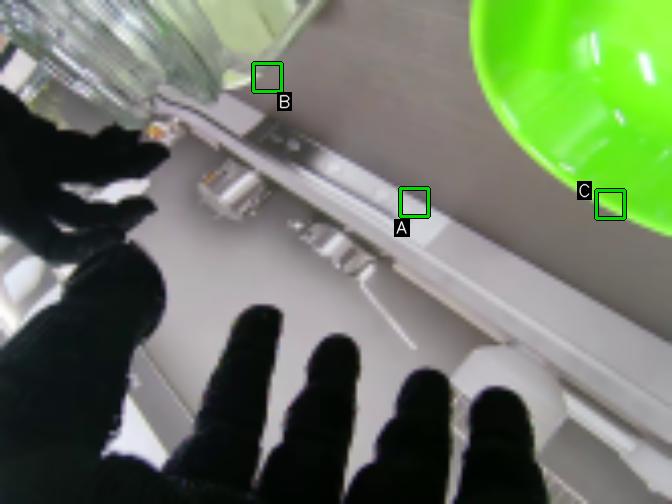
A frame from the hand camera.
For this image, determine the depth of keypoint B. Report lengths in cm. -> ~57.4 cm.
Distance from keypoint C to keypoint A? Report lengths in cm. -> ~36.9 cm.
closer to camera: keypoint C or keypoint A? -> Keypoint C.
